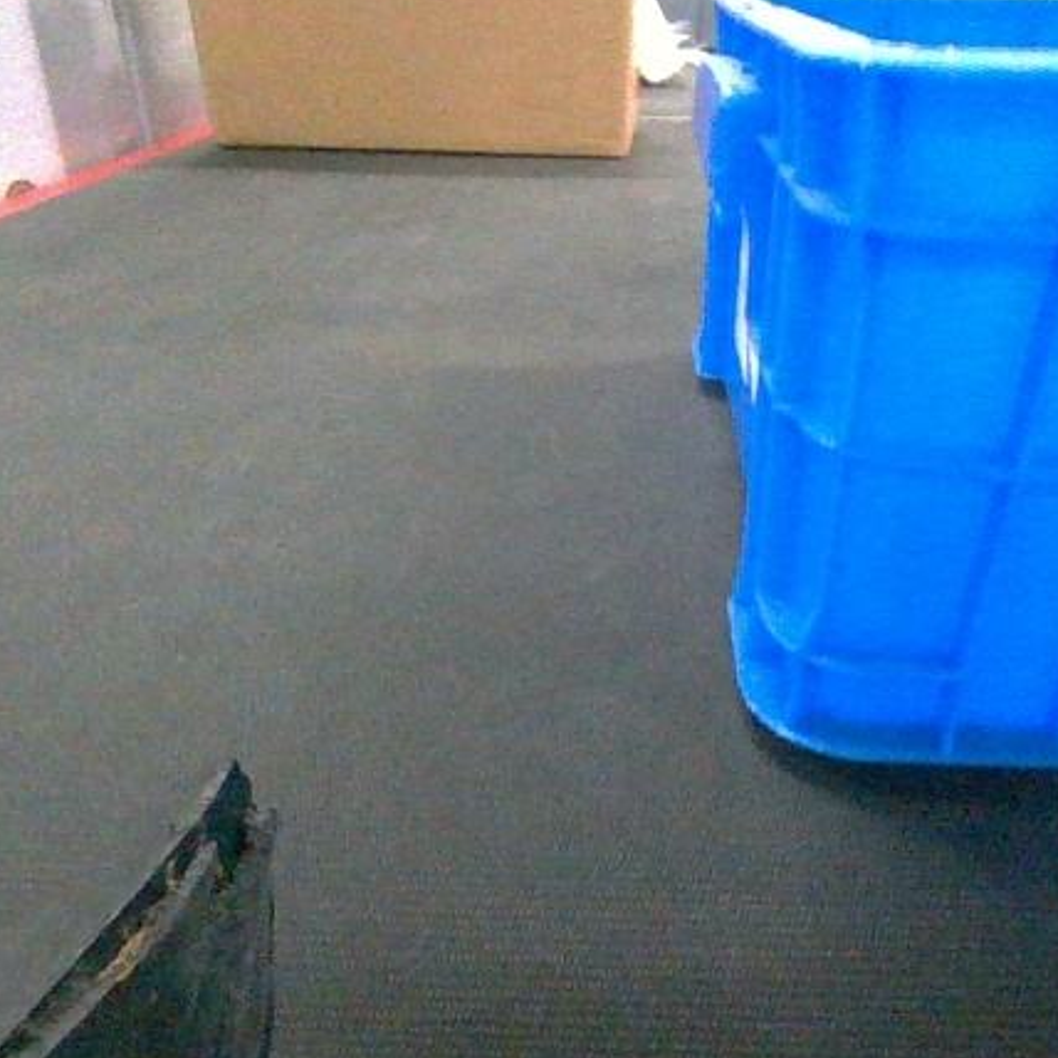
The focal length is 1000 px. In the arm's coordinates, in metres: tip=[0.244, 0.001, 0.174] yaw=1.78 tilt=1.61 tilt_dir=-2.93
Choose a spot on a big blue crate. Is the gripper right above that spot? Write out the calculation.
Big blue crate: pixel (1032, 332)
Going straight down, the gripper lands: below the image
Error right in the image ≈ 0.080 m
Error up in the image ≈ 0.123 m
Image right, in the arm's axes = (cos(yaw), sin(yaw)) = (cos(1.78), sin(1.78)) = (-0.208, 0.978)
Image up, in the arm's axes = (-sin(yaw), cos(yaw)) = (-0.978, -0.208)
Move = error right · image right + error up · image up = 0.080 · (-0.208, 0.978) + 0.123 · (-0.978, -0.208) = (-0.137, 0.053) m
Goal = tip + move = (0.244, 0.001) + (-0.137, 0.053) = (0.107, 0.054) m
Length of the move = √((-0.137)² + 0.053²) = 0.147 m
Lined up (within 0.02 m)? 0.147 ≥ 0.02, so no
